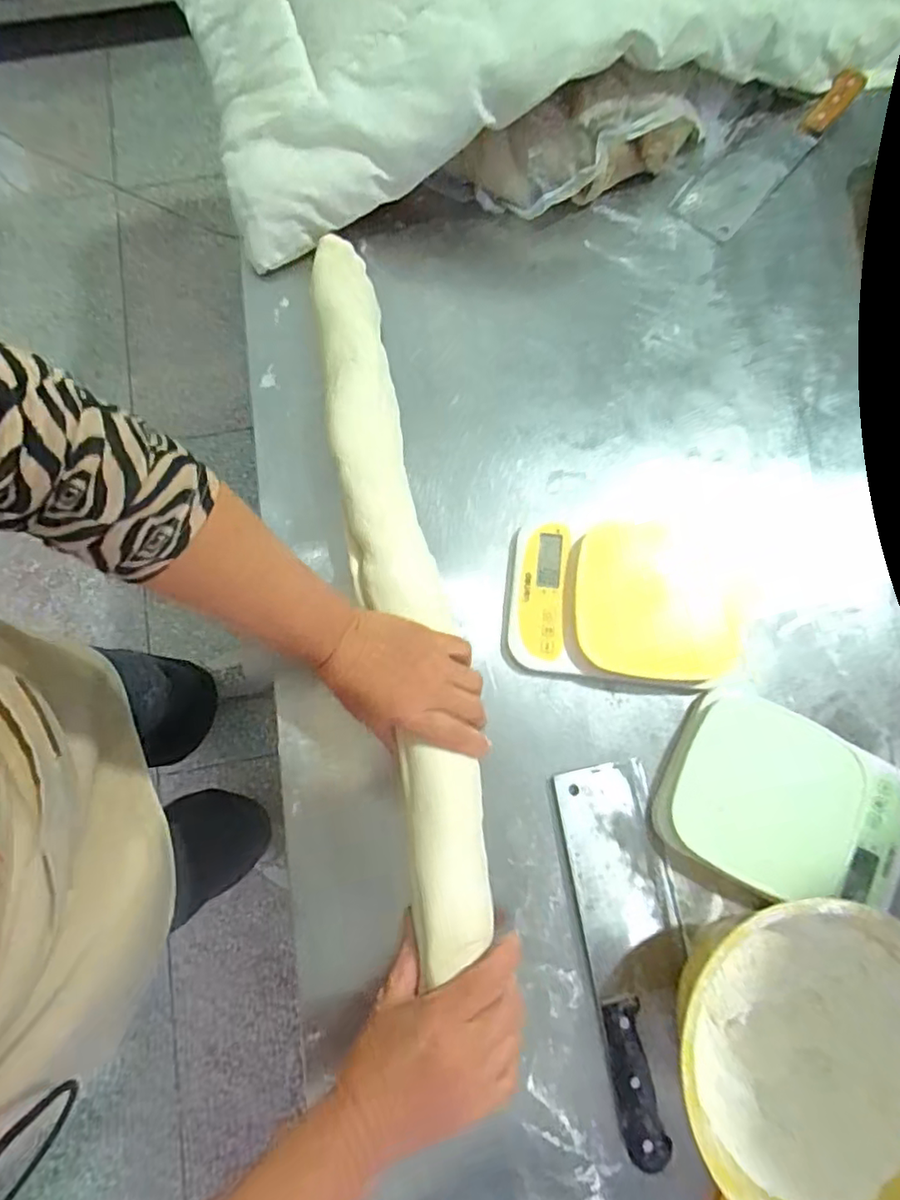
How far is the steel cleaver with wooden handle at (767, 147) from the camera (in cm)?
66.1
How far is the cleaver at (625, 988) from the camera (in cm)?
46.9
